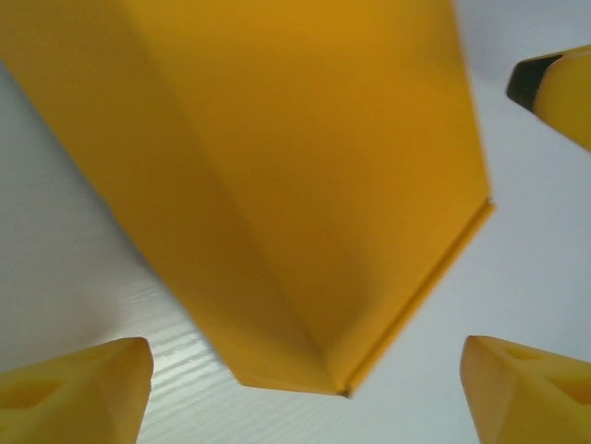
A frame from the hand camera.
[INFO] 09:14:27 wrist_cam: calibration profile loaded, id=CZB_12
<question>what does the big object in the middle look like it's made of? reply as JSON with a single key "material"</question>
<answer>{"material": "paper or thin cardboard"}</answer>
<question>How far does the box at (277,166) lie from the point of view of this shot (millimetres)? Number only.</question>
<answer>80</answer>
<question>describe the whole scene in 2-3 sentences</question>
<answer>A yellow-orange box with flat sides and a folded edge at one end runs diagonally from the top left toward the bottom middle. It's on a plain whitish-grey surface. Yellow gripper parts poke in at the bottom corners and the right edge, and the image is a bit out of focus.</answer>
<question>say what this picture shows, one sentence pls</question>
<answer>A close, slightly blurry view of a yellow-orange box on a pale surface, with yellow gripper parts at the edges.</answer>
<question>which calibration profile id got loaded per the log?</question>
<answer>CZB_12</answer>
